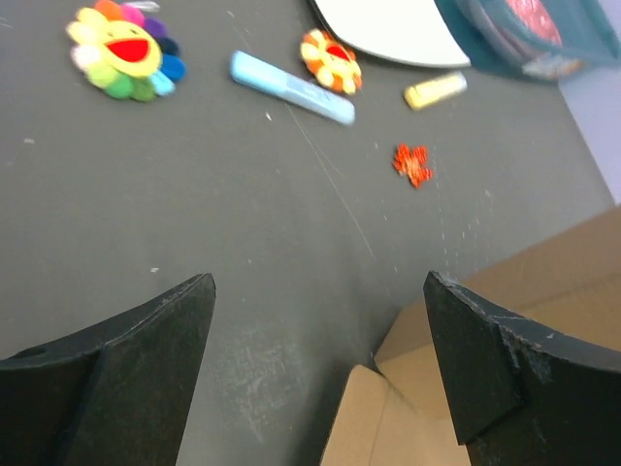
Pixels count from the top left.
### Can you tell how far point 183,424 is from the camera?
119mm

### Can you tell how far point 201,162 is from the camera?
275mm

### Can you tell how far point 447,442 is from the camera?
294mm

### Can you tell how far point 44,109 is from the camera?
234mm

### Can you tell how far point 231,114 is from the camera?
301mm

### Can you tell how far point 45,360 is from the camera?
67mm

